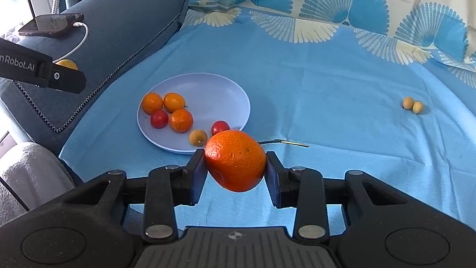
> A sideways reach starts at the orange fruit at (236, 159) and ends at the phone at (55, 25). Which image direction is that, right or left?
Left.
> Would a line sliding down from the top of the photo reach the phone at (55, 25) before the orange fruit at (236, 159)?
Yes.
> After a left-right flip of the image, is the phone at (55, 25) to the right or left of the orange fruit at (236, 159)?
Right.
